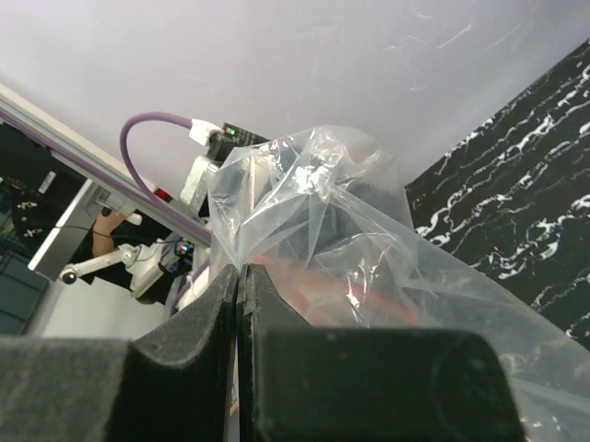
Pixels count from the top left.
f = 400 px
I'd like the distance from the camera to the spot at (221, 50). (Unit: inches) 24.4
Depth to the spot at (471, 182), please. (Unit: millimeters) 664
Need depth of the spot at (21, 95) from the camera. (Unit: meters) 0.611
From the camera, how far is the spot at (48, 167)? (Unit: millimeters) 764
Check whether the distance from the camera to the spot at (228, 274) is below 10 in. yep
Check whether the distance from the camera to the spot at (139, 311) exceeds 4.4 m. nope
